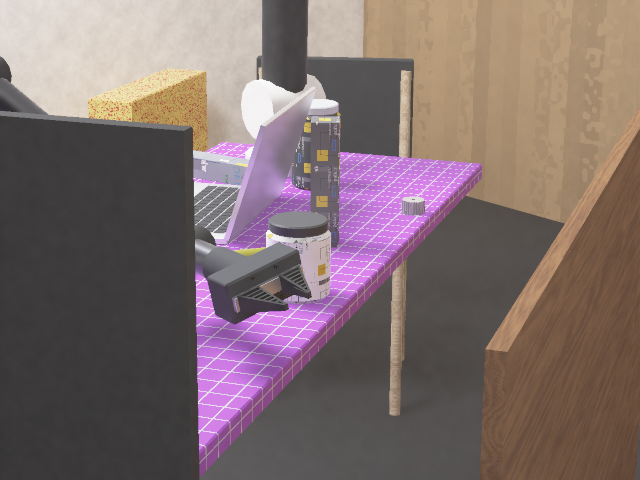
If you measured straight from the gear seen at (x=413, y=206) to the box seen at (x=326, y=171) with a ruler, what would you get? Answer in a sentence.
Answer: The gear seen at (x=413, y=206) and the box seen at (x=326, y=171) are 0.25 meters apart.
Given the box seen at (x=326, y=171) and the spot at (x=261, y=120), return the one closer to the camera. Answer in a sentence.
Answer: Of the box seen at (x=326, y=171) and the spot at (x=261, y=120), the shallower in depth is the box seen at (x=326, y=171).
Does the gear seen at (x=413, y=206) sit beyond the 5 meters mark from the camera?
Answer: No.
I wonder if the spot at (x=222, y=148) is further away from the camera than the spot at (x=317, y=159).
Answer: Yes.
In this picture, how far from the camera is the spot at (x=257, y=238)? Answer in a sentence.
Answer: The spot at (x=257, y=238) appears at a camera distance of 2.18 meters.
